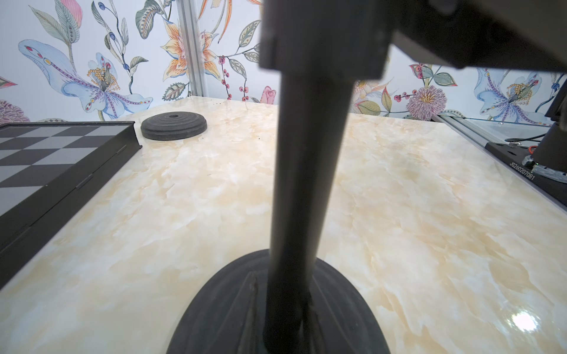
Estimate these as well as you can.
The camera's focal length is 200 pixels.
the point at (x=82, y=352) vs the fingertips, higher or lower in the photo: lower
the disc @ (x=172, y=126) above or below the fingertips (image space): above
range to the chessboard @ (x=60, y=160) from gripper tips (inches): 9.6
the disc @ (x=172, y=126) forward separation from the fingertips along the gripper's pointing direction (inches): 11.0
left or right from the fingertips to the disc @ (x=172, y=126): left
